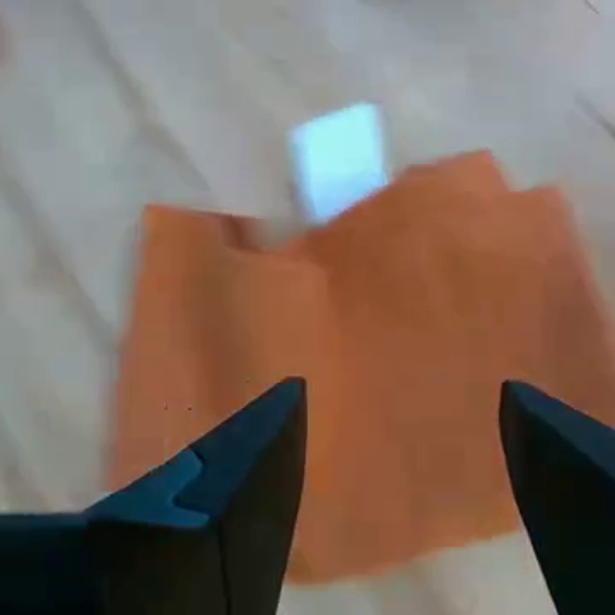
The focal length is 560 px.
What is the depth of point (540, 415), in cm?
8.8
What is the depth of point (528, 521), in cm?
9.2
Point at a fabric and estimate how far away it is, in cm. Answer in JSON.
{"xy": [429, 299], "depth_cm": 19.6}
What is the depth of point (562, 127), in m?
0.181
